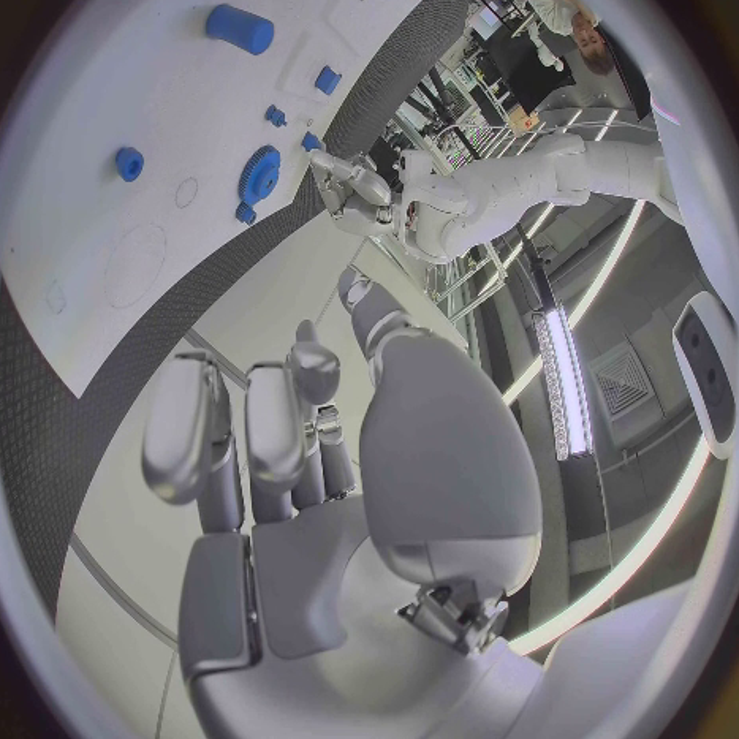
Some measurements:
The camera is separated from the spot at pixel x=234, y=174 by 6.2 inches.
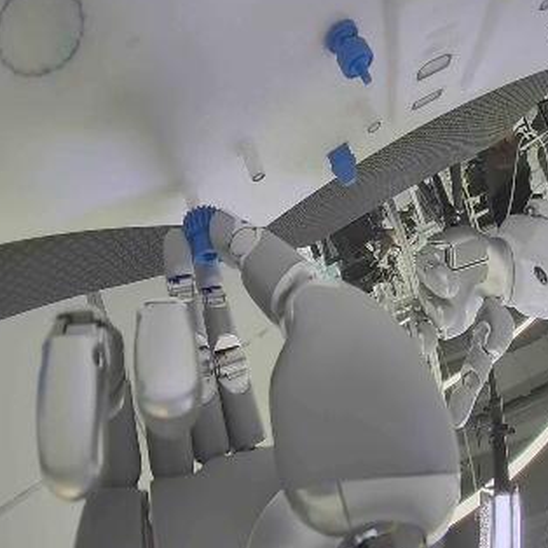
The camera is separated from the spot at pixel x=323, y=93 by 4.5 inches.
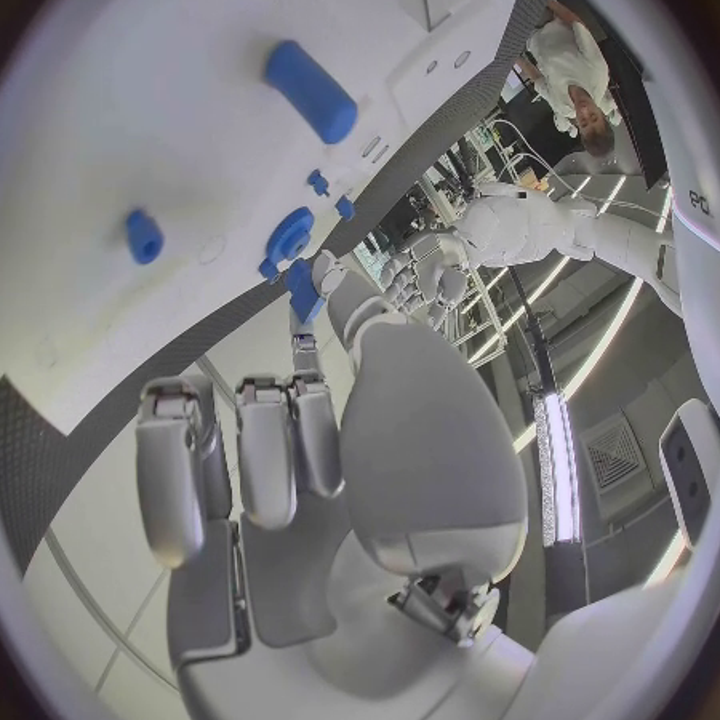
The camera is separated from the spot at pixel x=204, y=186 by 3.1 inches.
